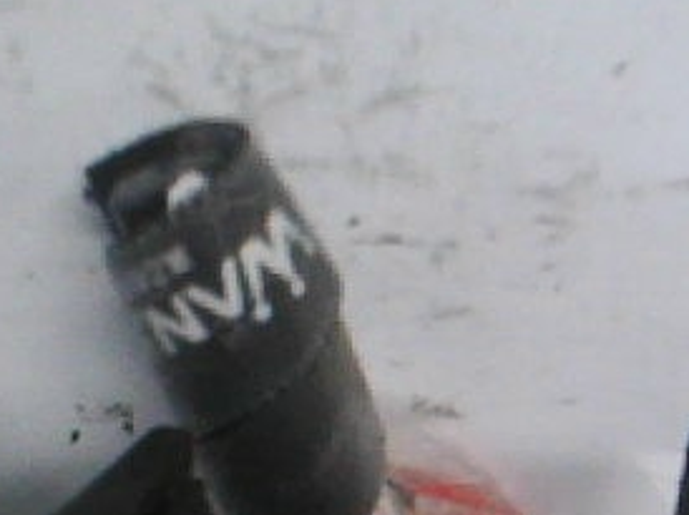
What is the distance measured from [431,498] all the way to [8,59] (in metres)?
0.072

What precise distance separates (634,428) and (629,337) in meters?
0.014

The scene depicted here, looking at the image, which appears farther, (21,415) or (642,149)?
(21,415)

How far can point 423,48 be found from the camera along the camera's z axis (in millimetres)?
135

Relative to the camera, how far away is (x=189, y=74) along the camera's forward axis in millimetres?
138

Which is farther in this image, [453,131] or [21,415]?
[21,415]

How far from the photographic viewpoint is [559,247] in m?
0.144

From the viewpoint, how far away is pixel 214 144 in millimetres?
129

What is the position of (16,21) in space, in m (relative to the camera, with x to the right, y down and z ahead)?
(-0.035, -0.026, 0.137)

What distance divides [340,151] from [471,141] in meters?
0.015

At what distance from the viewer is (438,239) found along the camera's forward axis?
0.476 feet

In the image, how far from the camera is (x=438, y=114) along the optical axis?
138 mm

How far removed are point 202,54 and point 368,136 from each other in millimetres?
20

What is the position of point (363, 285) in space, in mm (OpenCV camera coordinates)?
(2, 3, 149)

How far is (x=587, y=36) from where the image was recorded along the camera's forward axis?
132 millimetres

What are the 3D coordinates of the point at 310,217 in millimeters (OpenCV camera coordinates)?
(-4, -5, 145)

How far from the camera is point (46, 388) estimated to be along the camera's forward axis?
0.159 m

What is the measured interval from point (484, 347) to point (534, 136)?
0.094ft

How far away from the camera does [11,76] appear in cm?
14.0

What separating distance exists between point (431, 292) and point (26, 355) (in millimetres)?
51
